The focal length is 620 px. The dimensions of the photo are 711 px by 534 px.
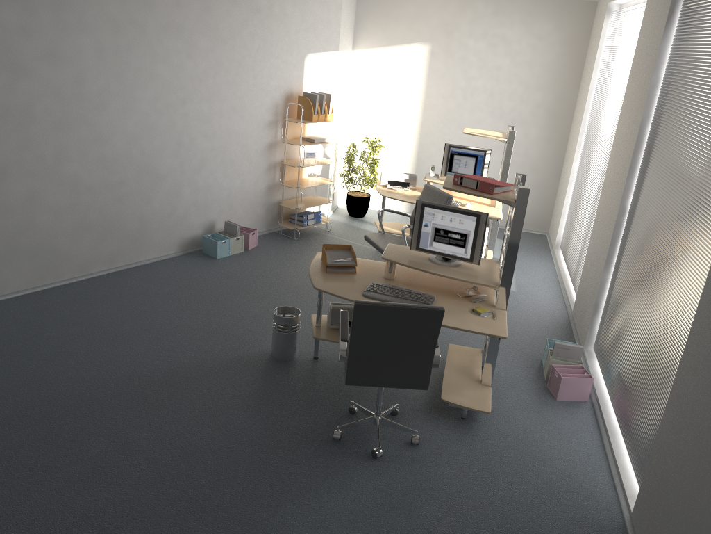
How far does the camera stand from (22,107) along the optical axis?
4.90 metres

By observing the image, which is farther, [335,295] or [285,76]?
[285,76]

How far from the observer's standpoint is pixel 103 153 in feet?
18.2

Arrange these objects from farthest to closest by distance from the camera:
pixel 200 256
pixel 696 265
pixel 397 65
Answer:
pixel 397 65 → pixel 200 256 → pixel 696 265

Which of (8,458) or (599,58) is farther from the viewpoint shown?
(599,58)

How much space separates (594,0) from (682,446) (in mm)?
6190

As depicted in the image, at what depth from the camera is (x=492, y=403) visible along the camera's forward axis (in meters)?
4.39

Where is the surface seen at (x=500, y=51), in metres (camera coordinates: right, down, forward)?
(1.87, -2.76, 7.92)

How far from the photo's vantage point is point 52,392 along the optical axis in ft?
13.2

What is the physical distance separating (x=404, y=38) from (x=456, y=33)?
0.68 metres

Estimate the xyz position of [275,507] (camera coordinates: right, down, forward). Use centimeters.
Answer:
(-42, 127, 326)

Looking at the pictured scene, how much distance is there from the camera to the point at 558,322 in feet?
19.1

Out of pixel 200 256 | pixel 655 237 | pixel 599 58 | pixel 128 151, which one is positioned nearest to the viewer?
pixel 655 237

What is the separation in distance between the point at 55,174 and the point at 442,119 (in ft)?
16.4

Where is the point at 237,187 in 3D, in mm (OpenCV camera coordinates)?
(-1331, -894, 6922)

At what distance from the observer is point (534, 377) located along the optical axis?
479cm

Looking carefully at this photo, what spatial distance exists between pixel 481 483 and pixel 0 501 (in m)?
2.58

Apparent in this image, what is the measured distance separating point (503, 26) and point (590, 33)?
1.07 metres

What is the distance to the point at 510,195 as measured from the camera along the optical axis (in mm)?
4042

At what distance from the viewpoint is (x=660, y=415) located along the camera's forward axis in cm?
339

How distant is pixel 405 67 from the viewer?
8224 mm

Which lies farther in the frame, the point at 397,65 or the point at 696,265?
the point at 397,65

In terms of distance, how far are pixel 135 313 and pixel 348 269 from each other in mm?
1973
